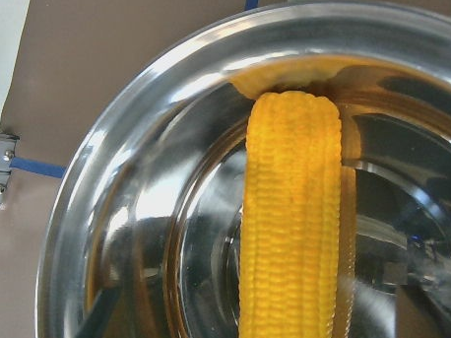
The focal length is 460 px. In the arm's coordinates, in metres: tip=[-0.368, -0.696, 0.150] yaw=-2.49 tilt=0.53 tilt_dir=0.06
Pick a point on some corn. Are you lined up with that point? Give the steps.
Corn: at (289, 231)
Going straight down, the gripper lands at: (295, 279)
Error right in the picture ≈ -0.001 m
Error up in the picture ≈ 0.021 m
Picture right, in the arm's axes = (cos(yaw), sin(yaw)) = (cos(-2.49), sin(-2.49)) = (-0.795, -0.606)
Picture up, in the arm's axes = (-sin(yaw), cos(yaw)) = (0.606, -0.795)
Move = error right * picture right + error up * picture up = -0.001 * (-0.795, -0.606) + 0.021 * (0.606, -0.795) = (0.014, -0.016) m
Goal = tip + move = (-0.368, -0.696) + (0.014, -0.016) = (-0.354, -0.712) m
Length of the move = sqrt(0.014^2 + (-0.016)^2) = 0.021 m
Lined up (within 0.02 m)? 0.021 >= 0.02, so no
